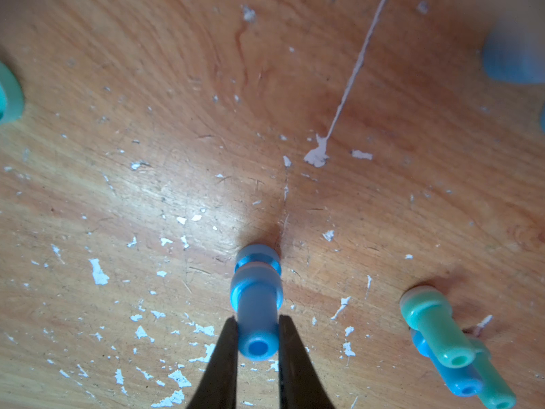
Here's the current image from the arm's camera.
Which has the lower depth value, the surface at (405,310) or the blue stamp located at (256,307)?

the blue stamp located at (256,307)

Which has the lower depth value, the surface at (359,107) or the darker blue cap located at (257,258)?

the surface at (359,107)

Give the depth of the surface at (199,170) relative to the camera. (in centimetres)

10.7 centimetres

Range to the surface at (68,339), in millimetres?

157 millimetres

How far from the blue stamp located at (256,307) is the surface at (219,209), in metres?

0.048 metres

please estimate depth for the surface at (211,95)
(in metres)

0.093 metres

